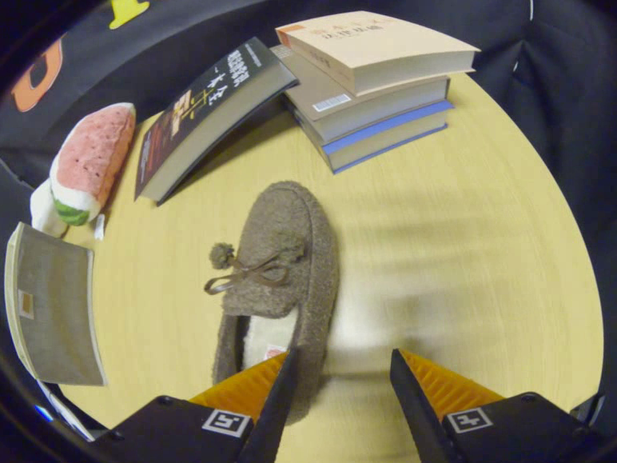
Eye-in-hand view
| the surface at x=160, y=286 depth (from camera) | 277 millimetres |
| the surface at x=509, y=333 depth (from camera) | 158 millimetres |
| the surface at x=352, y=215 depth (from camera) | 247 millimetres |
| the surface at x=432, y=284 depth (from camera) | 199 millimetres |
| the surface at x=316, y=365 depth (from camera) | 162 millimetres |
| the surface at x=258, y=133 depth (from camera) | 337 millimetres |
